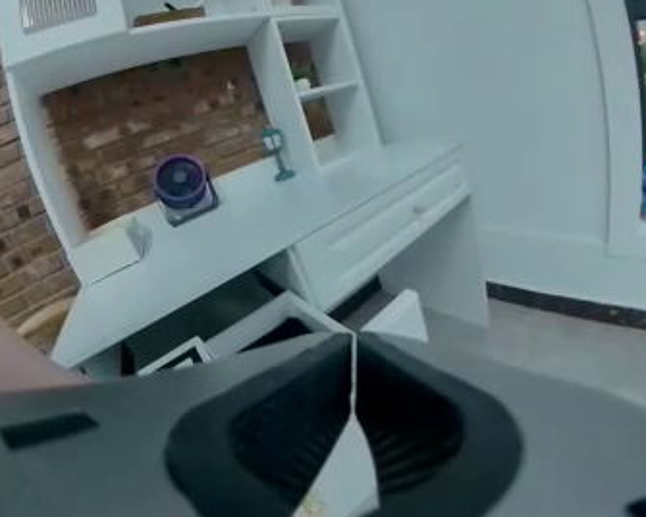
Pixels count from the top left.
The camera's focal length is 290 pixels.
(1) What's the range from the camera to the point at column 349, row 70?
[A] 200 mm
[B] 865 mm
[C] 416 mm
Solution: B
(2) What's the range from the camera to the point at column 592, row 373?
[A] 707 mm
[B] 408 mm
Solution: A
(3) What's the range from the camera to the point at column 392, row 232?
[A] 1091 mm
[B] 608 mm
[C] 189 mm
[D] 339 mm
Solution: B
